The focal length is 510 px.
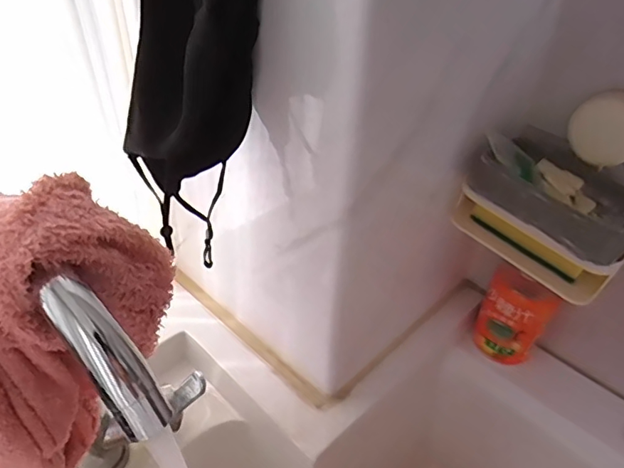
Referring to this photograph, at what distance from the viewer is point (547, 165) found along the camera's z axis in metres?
0.43

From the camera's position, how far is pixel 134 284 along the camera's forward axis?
0.25 m

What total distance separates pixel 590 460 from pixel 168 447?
0.42 meters

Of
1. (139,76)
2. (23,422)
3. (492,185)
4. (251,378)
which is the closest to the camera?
(23,422)

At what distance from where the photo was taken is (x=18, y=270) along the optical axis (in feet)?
0.67

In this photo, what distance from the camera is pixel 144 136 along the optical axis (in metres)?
0.34

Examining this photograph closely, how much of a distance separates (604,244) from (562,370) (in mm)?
234

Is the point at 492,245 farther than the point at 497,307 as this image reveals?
No

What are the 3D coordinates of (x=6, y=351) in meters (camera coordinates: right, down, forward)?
(-0.140, 0.054, 0.230)

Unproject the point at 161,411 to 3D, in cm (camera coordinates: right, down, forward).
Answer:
(-6.8, 8.0, 22.8)

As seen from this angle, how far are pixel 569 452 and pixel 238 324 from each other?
1.146 feet

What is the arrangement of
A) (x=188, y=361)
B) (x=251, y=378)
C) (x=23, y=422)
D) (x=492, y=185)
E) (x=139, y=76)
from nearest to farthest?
(x=23, y=422) → (x=139, y=76) → (x=492, y=185) → (x=251, y=378) → (x=188, y=361)

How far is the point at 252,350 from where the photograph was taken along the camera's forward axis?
514 mm

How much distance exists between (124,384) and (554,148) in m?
0.39

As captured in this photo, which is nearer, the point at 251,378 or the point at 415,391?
the point at 251,378

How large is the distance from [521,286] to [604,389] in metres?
0.15

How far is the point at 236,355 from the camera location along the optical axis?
0.51m

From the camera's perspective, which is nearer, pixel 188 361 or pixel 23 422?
pixel 23 422

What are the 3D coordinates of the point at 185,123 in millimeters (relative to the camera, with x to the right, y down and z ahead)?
(-76, -67, 305)

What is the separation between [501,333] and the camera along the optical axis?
50.6 cm

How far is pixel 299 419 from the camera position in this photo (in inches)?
17.91

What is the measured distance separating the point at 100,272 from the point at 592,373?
49.3 centimetres

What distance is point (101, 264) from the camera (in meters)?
0.23
